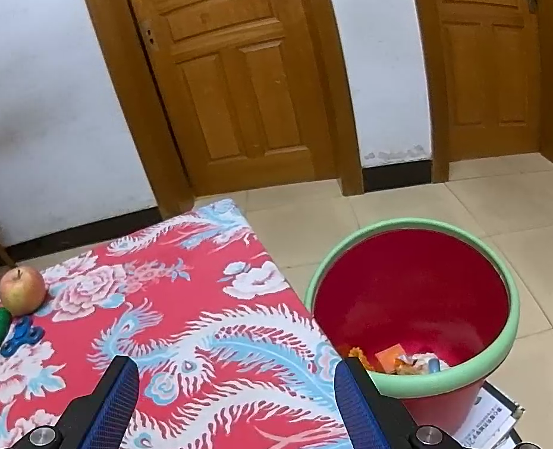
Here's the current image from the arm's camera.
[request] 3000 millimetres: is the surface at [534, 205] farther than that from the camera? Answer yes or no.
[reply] No
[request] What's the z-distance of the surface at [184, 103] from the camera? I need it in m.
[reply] 1.75 metres
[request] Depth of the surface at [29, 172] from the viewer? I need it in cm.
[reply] 160 centimetres
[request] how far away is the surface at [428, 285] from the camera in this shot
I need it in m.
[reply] 0.49 metres
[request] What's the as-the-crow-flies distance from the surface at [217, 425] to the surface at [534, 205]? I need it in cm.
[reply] 167 centimetres
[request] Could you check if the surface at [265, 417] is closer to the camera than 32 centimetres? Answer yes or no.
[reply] Yes
